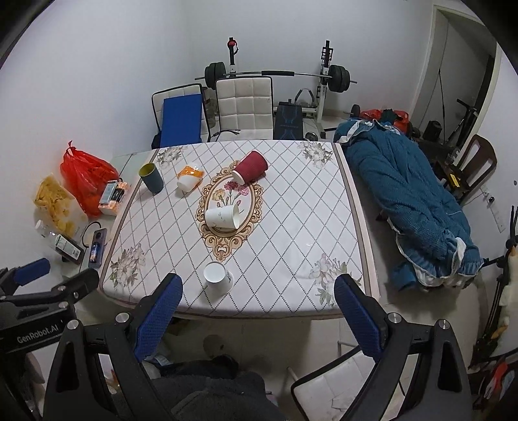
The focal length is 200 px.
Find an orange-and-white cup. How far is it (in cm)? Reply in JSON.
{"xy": [189, 177], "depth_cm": 66.6}
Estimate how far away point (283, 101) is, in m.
2.25
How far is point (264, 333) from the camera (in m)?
1.07
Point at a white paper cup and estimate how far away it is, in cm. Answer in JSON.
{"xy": [217, 276], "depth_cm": 44.6}
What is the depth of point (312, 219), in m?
0.62
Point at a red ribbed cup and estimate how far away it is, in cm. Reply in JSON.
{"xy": [251, 167], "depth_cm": 67.1}
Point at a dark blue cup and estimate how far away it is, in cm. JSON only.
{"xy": [151, 177], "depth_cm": 64.3}
